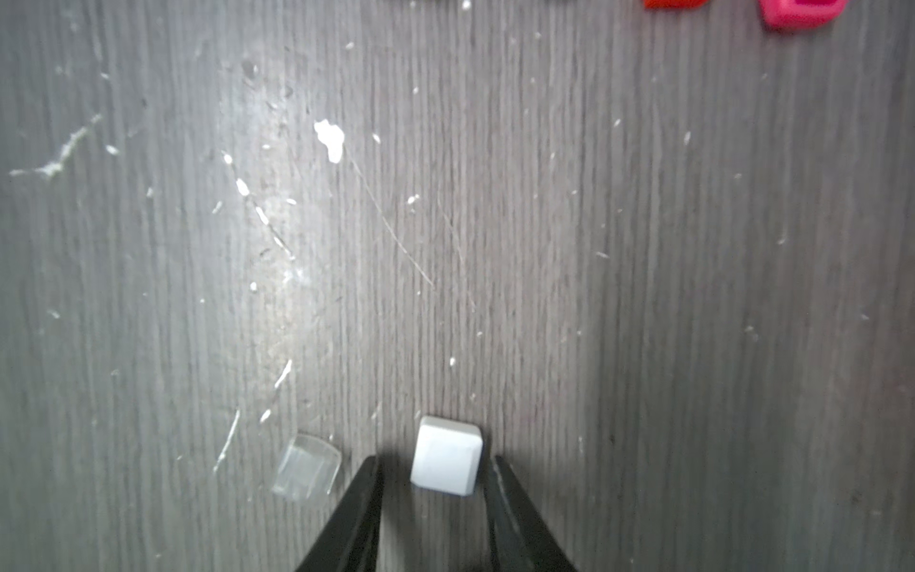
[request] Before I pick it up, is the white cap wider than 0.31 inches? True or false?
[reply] True
